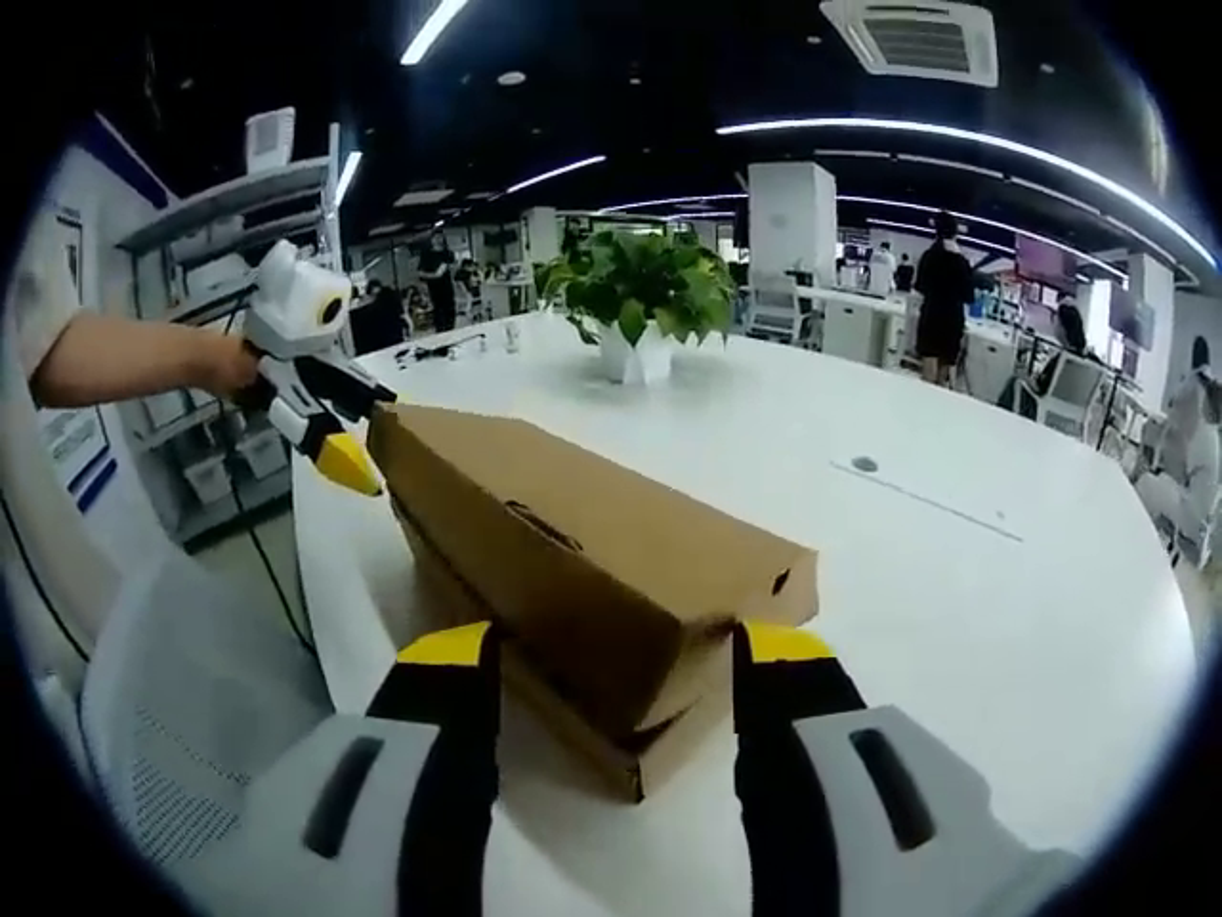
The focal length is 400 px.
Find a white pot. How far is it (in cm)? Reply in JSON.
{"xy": [642, 363], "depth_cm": 74.4}
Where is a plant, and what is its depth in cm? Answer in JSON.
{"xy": [625, 281], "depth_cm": 63.3}
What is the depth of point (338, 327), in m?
0.257
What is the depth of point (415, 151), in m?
3.331
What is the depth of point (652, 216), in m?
5.792
